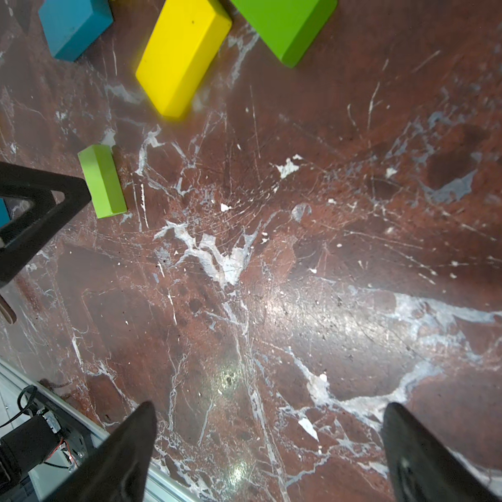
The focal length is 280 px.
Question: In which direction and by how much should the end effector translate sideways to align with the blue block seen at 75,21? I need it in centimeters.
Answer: left by 12.9 centimeters

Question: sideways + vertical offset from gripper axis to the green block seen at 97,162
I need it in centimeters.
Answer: left by 13.2 centimeters, up by 4.9 centimeters

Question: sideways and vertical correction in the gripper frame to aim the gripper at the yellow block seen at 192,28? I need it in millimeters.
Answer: left by 40 millimeters, up by 119 millimeters

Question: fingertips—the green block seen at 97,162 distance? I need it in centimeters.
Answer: 21.2 centimeters

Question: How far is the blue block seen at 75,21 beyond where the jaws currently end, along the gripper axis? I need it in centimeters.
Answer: 16.5 centimeters

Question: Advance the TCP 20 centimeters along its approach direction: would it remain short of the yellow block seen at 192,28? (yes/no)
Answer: no

